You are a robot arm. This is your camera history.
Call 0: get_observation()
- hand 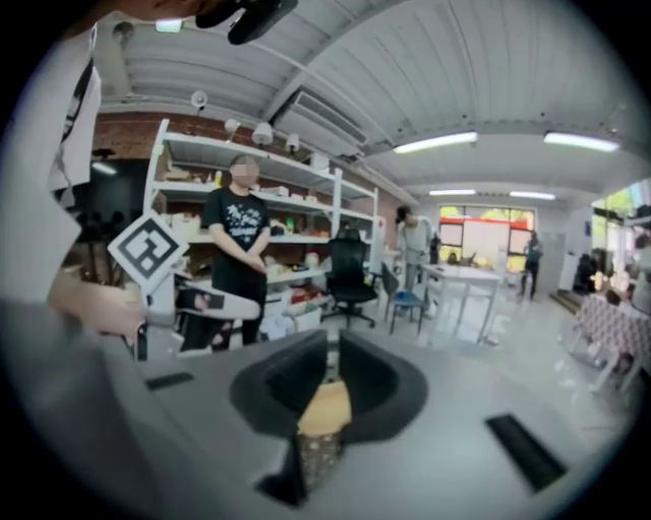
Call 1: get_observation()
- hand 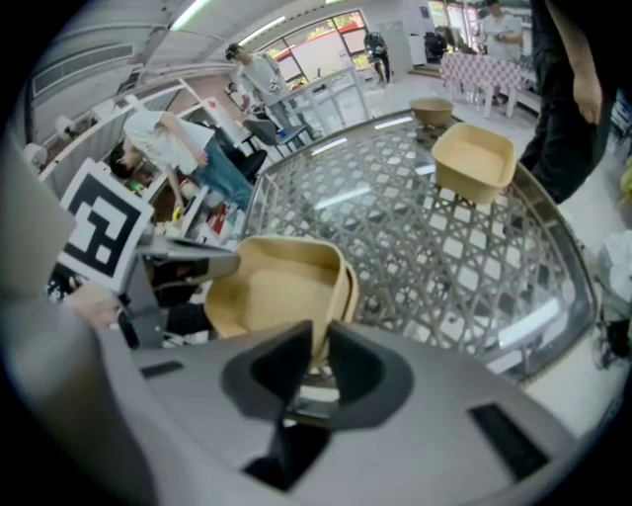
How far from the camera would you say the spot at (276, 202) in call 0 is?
About 5.2 feet
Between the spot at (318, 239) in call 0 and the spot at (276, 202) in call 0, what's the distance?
About 2.2 feet
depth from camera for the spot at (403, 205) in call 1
About 0.7 feet
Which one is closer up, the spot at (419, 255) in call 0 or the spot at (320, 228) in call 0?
The spot at (419, 255) in call 0
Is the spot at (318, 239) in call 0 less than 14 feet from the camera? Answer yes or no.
Yes
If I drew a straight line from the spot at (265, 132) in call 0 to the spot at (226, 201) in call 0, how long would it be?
About 3.3 feet
